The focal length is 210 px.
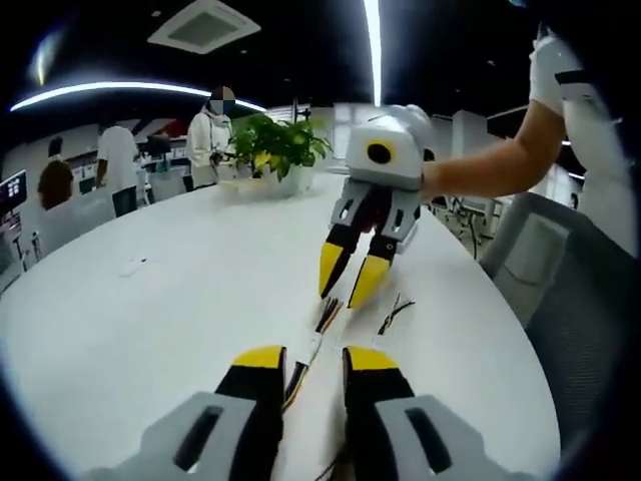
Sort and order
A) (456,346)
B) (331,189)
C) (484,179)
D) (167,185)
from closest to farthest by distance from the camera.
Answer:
(456,346), (484,179), (331,189), (167,185)

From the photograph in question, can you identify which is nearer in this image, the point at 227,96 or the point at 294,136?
the point at 294,136

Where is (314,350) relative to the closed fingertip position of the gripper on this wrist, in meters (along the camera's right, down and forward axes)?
(0.000, 0.035, 0.043)

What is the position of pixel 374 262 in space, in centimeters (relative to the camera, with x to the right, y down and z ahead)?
(4.8, 1.0, 17.4)

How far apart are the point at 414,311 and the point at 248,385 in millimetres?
198

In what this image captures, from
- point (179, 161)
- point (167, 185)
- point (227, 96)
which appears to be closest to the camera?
point (227, 96)

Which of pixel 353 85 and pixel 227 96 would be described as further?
pixel 353 85

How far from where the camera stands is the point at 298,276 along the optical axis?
10.84 inches

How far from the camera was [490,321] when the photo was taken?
181 mm

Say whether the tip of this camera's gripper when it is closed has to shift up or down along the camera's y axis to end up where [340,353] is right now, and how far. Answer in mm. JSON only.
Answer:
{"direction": "down", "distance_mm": 37}

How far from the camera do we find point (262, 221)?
0.482 m

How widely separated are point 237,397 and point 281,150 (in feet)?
2.322

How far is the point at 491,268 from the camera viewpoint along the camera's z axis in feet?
0.957

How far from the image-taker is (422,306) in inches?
8.61

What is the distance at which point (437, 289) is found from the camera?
250mm

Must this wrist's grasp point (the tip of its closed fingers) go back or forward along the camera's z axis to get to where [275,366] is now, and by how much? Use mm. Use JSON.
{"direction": "back", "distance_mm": 37}

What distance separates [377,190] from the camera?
0.211 metres

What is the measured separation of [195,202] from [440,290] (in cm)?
82.5

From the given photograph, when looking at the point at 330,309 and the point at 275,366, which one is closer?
the point at 275,366

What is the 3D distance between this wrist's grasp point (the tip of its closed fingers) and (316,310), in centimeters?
9.3

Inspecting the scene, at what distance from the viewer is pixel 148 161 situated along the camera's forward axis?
3.235 meters

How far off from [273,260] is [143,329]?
0.688ft

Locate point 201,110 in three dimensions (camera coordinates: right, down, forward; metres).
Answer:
(-0.900, -1.079, 1.196)

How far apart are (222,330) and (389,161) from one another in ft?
0.726

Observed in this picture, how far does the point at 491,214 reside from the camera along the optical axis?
2.308 meters

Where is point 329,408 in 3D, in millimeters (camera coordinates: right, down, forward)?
(8, 110, 116)

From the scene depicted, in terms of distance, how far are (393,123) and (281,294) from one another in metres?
0.216
